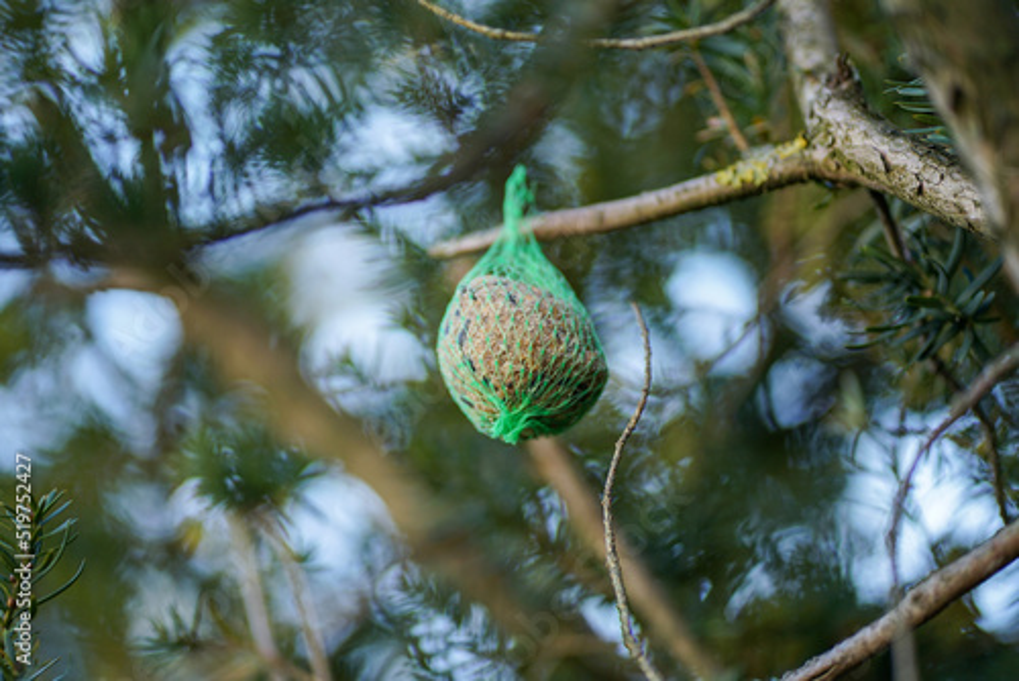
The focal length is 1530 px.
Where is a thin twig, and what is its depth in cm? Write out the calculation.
Pixel: (657, 204)
Endpoints: (428, 253), (852, 176)
Span in pixels = sqrt((852 - 428)**2 + (253 - 176)**2) = 431 px
Real span ~ 16.5 cm
Distance from the camera = focal length * real span / span in pixels = 1530 * 16.5 / 431 = 58.6 cm
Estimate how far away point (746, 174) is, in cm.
56.7
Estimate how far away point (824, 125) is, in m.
0.540
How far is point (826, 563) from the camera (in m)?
0.748
